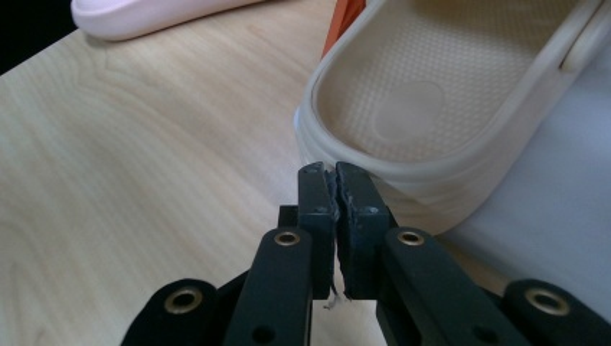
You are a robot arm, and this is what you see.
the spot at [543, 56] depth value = 110 millimetres
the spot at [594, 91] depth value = 161 millimetres
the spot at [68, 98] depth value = 255 millimetres
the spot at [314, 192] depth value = 89 millimetres
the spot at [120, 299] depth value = 158 millimetres
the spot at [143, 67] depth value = 259 millimetres
